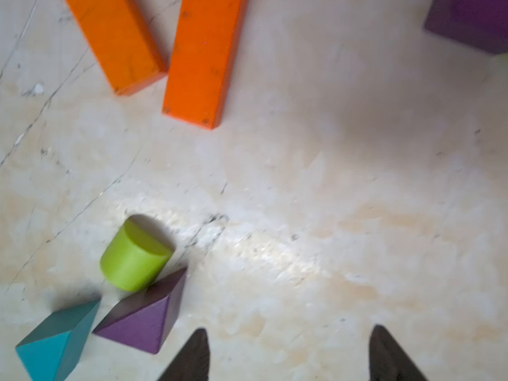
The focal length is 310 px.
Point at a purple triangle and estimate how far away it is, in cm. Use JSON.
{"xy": [473, 15], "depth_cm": 14.0}
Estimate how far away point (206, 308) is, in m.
0.21
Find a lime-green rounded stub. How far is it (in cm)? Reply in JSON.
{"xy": [135, 257], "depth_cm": 18.4}
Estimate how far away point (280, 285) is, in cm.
20.3
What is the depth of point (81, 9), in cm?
16.0
